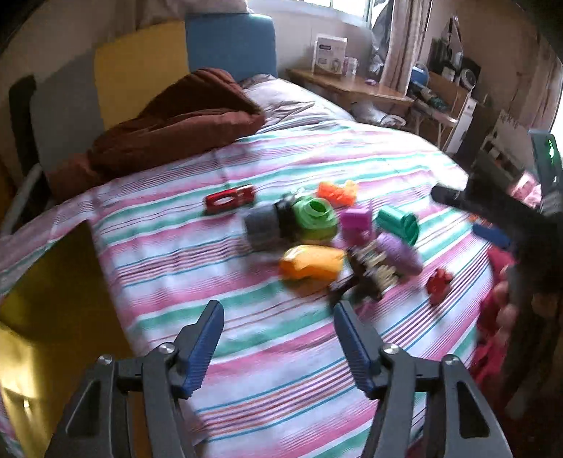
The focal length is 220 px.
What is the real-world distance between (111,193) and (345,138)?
1.630 feet

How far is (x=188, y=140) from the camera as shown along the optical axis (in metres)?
0.36

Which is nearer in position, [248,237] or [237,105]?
[248,237]

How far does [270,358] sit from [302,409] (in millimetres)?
57

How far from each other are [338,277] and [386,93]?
3.511 ft

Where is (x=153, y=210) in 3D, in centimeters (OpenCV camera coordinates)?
(-18.8, -3.0, 29.0)

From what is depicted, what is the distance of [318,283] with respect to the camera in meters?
0.24

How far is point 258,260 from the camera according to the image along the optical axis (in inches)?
9.94

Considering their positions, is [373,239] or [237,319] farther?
[373,239]

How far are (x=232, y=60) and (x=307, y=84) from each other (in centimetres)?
40.5

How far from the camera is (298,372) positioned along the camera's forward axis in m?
0.17

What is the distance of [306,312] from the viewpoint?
214mm

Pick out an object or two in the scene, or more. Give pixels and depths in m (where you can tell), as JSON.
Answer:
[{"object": "brush", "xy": [371, 272], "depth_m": 0.200}, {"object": "yellow box", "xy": [36, 311]}, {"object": "brown blanket", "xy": [167, 129], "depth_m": 0.340}]

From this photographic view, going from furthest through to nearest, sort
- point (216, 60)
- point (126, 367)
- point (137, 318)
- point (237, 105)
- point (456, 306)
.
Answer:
point (216, 60)
point (237, 105)
point (456, 306)
point (137, 318)
point (126, 367)

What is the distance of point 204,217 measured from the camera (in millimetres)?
289

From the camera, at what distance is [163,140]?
1.115 feet

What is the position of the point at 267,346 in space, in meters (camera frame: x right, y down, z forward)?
(-0.013, 0.108, 0.188)

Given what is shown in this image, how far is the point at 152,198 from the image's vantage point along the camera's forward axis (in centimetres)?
30.5
